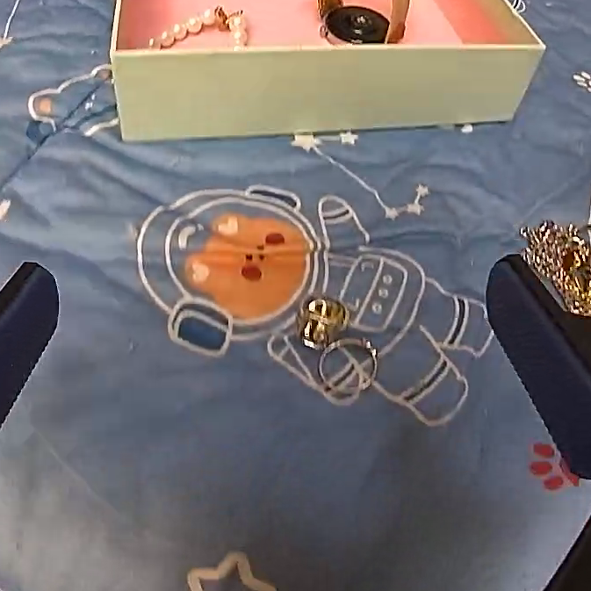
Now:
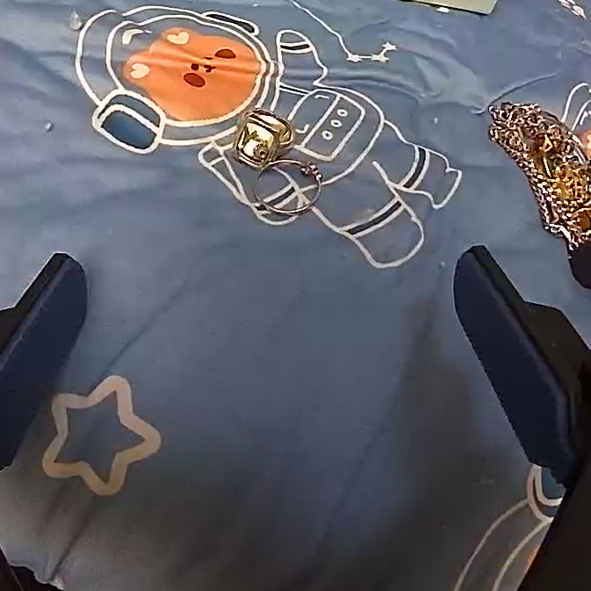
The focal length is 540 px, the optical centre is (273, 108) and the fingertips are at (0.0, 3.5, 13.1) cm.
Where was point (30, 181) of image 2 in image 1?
[128, 400]
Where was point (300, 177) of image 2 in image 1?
[357, 353]
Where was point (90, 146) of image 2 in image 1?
[172, 357]
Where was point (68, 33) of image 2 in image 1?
[126, 241]
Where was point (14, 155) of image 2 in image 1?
[108, 378]
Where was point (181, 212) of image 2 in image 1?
[262, 406]
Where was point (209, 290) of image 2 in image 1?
[298, 473]
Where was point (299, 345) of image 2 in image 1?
[375, 504]
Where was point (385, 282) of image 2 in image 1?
[440, 438]
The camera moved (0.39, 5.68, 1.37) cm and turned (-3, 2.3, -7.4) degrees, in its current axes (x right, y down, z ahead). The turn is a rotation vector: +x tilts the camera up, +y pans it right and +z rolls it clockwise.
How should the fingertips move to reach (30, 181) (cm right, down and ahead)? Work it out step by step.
Same point in image 1: (128, 400)
Lens distortion: too large to triangulate
Estimated depth ≈ 13.4 cm
Right of the camera ≈ -6.6 cm
Down from the camera ≈ 2.0 cm
From the fingertips = (right, down, depth) − fingertips = (-6.6, 2.0, 13.4) − (0.0, 3.5, 13.1) = (-6.6, -1.5, 0.3) cm
Between the fingers? no
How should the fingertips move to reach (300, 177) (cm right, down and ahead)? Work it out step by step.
Same point in image 1: (357, 353)
Lens distortion: too large to triangulate
Estimated depth ≈ 15.8 cm
Right of the camera = (x − centre x) × depth / focal length = (300 − 273) × 15.8 / 540 = 0.8 cm
Down from the camera = (y − centre y) × depth / focal length = (177 − 108) × 15.8 / 540 = 2.0 cm
From the fingertips = (right, down, depth) − fingertips = (0.8, 2.0, 15.8) − (0.0, 3.5, 13.1) = (0.8, -1.5, 2.7) cm
Between the fingers? no
